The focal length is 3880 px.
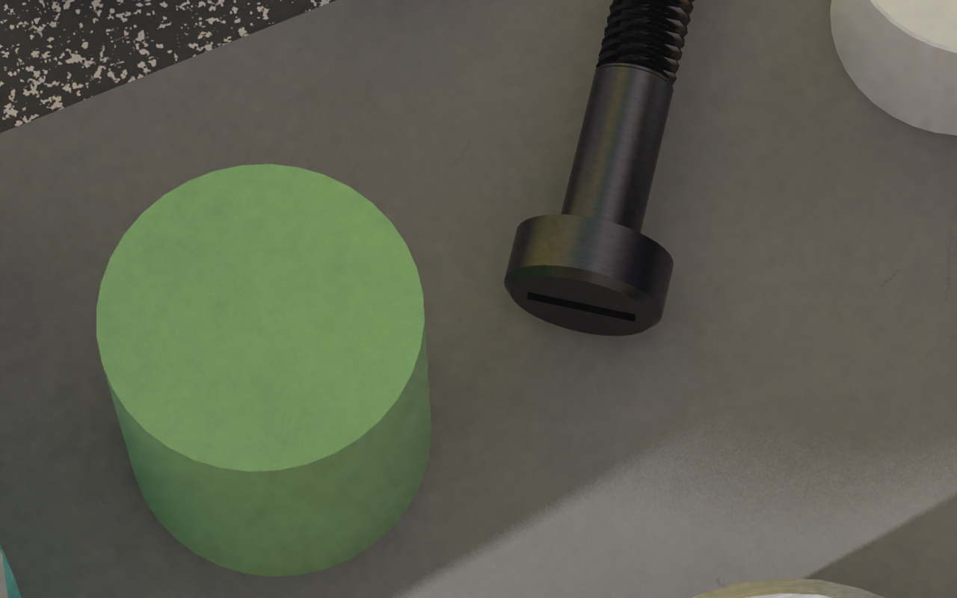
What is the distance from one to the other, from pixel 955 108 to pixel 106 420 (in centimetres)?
17.3

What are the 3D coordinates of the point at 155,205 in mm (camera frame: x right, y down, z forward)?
(-57, -17, 684)

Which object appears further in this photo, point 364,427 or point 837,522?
point 837,522

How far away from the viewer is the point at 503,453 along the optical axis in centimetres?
73.3

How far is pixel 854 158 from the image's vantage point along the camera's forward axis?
0.754m

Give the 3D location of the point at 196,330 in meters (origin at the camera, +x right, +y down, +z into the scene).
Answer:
(-0.049, 0.006, 0.675)

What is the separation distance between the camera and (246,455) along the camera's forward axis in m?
0.667

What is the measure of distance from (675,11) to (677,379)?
7.0cm

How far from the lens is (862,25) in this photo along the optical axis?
736 mm

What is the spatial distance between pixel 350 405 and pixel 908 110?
0.469 ft

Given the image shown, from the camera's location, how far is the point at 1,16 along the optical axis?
767mm

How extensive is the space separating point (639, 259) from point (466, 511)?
0.058 meters

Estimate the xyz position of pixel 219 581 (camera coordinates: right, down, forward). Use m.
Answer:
(-0.048, 0.053, 0.724)

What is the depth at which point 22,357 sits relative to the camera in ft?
2.429

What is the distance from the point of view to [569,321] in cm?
73.6

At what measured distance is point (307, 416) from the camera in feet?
2.197

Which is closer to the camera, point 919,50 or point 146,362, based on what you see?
point 146,362

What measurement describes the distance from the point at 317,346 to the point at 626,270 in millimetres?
70

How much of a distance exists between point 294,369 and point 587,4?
128 mm

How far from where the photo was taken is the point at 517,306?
0.743 metres
